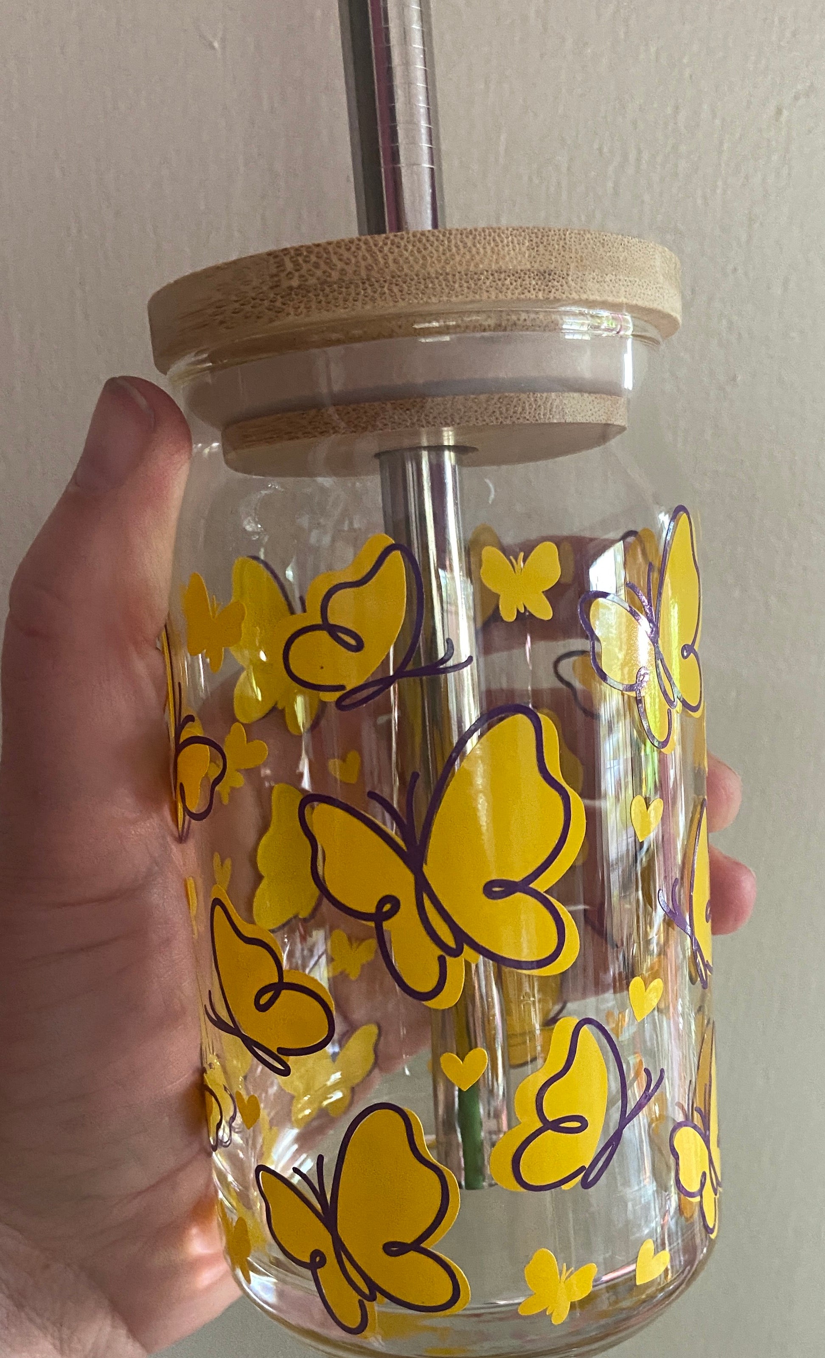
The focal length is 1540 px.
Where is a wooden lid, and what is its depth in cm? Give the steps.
Pixel: (407, 288)
Edge pixels: (150, 317), (676, 264)
Span in pixels = sqrt((676 - 150)**2 + (317 - 264)**2) = 529 px
Real span ~ 7.0 cm
Distance from the camera = focal length * real span / span in pixels = 1540 * 7.0 / 529 = 20.4 cm
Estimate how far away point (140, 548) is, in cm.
25.9
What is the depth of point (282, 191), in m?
0.273
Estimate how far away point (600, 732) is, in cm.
22.7
